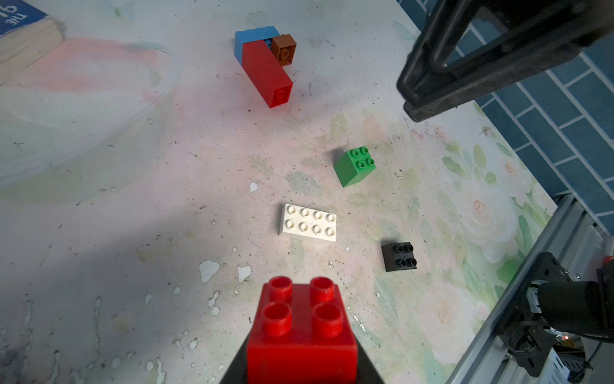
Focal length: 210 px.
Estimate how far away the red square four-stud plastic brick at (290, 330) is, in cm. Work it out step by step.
True span ≈ 3.0 cm
Edge pixels: (250, 330), (351, 330)
Span in the image = 351 - 250 = 101 px
Distance = focal length · true span / span in the image = 210 · 3.0 / 101 = 6.2 cm
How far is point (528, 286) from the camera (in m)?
0.326
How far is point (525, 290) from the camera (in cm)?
32.3
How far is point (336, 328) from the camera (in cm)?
6.3
